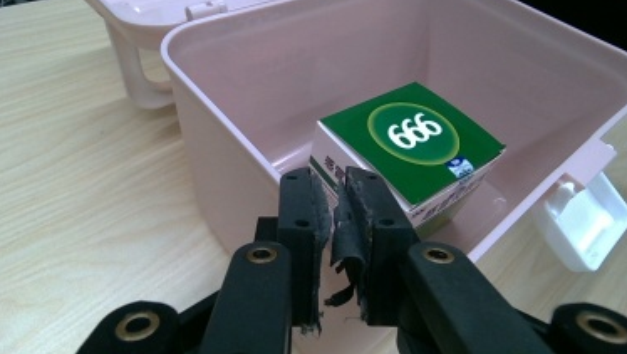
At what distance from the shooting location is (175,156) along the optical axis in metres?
0.28

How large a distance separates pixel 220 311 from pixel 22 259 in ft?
0.75

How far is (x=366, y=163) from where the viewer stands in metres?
0.20

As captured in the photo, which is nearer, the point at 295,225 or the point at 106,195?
the point at 295,225

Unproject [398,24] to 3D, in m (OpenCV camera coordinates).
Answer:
(0.062, -0.113, 0.272)

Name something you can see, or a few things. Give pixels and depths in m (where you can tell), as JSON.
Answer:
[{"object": "open pink box", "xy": [195, 88], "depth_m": 0.135}, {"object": "green carton", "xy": [411, 138], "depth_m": 0.213}, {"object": "white latch", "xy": [584, 220]}]

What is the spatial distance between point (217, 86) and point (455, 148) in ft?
0.46

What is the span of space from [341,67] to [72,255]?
21.7cm

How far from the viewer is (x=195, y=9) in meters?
0.19

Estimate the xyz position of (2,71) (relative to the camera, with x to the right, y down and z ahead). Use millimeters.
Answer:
(-285, -97, 320)

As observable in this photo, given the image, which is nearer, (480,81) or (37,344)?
(37,344)

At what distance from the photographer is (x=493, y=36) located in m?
0.26

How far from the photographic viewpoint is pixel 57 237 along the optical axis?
0.23 meters

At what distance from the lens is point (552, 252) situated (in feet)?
0.90

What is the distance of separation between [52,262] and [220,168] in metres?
0.14

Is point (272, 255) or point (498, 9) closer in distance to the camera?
point (272, 255)

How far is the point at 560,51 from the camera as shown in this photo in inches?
9.20

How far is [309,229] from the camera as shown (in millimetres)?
78
